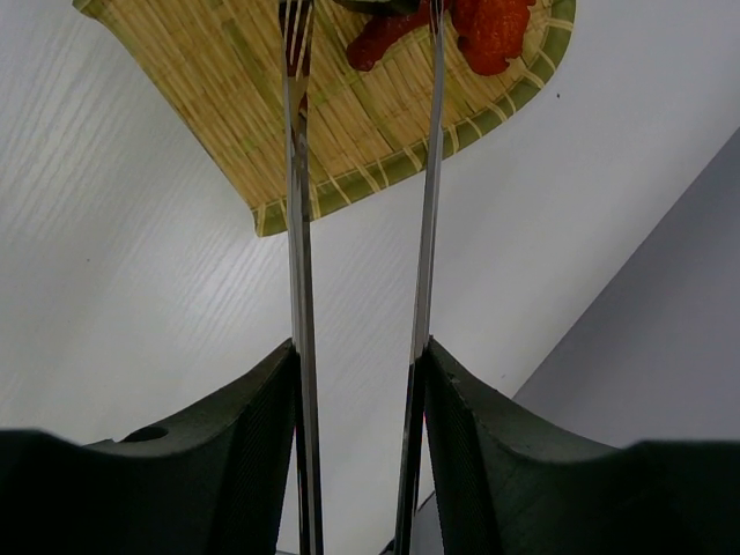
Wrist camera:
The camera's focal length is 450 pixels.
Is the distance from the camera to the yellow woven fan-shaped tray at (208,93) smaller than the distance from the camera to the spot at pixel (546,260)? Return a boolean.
True
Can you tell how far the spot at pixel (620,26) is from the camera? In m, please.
About 0.281 metres
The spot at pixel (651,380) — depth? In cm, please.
About 35.4 centimetres
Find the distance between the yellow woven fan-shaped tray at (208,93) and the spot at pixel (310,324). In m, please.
About 0.155 metres
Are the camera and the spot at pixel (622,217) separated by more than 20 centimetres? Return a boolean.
True
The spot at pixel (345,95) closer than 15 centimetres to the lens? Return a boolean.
False
